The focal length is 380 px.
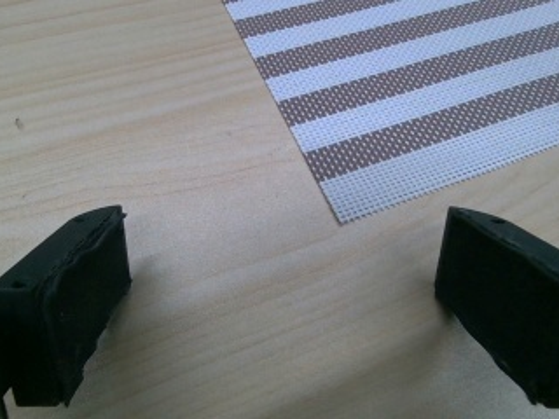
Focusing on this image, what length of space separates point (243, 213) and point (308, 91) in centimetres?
5.3

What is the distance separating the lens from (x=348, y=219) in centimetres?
11.2

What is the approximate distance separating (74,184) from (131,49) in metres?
0.060

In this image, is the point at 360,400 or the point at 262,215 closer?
the point at 360,400

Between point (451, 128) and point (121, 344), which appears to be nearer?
point (121, 344)

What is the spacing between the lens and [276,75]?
0.137 metres

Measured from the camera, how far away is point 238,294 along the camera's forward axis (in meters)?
0.100

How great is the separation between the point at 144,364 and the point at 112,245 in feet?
0.105

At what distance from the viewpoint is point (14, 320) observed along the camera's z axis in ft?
0.191

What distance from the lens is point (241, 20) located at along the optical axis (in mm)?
150

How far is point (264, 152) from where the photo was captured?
0.121m

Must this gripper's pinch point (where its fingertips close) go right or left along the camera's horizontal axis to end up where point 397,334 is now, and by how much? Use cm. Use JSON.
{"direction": "right", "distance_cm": 2.9}

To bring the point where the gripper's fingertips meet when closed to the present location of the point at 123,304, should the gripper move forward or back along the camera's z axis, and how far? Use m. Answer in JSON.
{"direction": "back", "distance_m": 0.017}

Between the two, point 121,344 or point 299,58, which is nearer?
point 121,344

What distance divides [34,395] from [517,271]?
8.5 centimetres

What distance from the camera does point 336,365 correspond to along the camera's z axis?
0.094 m

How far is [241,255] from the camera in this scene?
0.105m

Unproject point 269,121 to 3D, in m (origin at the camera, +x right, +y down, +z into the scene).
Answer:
(-0.003, -0.030, 0.127)

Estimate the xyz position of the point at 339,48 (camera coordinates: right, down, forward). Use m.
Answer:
(0.023, -0.061, 0.146)

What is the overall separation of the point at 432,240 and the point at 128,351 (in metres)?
0.087

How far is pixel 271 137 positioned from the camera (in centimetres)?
12.4

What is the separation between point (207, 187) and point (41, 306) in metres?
0.062

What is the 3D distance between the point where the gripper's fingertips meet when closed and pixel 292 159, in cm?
2.4

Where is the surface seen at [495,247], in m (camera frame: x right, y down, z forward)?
(0.040, 0.007, 0.073)

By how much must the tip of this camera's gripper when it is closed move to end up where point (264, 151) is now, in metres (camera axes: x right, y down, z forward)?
(-0.006, -0.026, 0.008)

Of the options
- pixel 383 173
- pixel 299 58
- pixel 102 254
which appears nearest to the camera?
pixel 102 254

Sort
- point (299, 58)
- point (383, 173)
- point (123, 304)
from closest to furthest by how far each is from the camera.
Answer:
point (123, 304) → point (383, 173) → point (299, 58)
